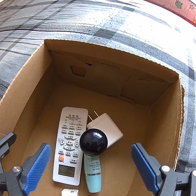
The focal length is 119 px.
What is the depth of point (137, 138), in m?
0.207
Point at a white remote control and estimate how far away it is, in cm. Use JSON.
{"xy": [69, 147], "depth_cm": 18.4}
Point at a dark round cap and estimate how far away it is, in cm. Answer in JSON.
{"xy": [93, 142], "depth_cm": 14.4}
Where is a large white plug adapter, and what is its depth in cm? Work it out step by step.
Position in the image: (107, 126)
Edge pixels: (95, 118), (114, 142)
Apparent size = √((114 - 95)² + (142 - 118)²) = 31 px
Actual size ≈ 5.0 cm
Distance from the camera = focal length · actual size / apparent size = 119 · 5.0 / 31 = 19.2 cm
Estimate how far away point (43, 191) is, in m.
0.174
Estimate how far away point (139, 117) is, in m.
0.221
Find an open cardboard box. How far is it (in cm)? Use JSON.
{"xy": [16, 98], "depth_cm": 13.9}
